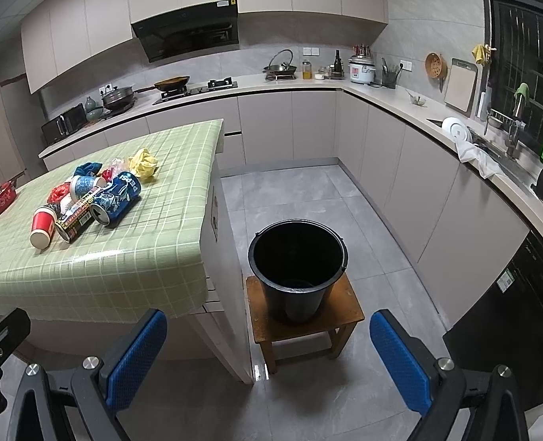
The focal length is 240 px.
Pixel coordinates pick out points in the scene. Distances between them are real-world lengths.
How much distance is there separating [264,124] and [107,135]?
1.399m

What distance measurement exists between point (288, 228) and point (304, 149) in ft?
5.427

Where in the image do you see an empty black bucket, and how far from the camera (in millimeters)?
(297, 268), 745 millimeters

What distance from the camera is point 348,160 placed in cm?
200.4

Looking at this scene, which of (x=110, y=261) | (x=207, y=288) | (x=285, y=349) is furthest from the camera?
(x=285, y=349)

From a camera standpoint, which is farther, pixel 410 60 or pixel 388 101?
pixel 410 60

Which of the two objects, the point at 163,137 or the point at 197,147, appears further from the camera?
the point at 163,137

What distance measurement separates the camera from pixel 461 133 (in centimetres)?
90.6

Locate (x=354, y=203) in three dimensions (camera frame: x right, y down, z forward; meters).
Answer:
(0.656, -0.144, 1.841)

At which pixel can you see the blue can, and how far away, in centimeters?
(117, 199), 38.6 centimeters

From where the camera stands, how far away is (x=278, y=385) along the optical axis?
2.852 feet

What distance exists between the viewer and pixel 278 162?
222.3cm

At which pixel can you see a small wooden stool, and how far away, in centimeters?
(303, 323), 67.5 centimeters

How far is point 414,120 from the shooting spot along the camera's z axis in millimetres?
1005

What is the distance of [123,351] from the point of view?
0.234 ft

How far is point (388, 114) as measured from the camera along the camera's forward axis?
1.242 m

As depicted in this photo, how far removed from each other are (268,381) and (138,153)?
3.244 feet

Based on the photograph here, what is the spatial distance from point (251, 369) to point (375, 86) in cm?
226.6

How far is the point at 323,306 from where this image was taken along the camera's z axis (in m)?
0.635

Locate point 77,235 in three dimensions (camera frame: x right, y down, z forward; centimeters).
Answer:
(-39.7, 2.1, 38.1)
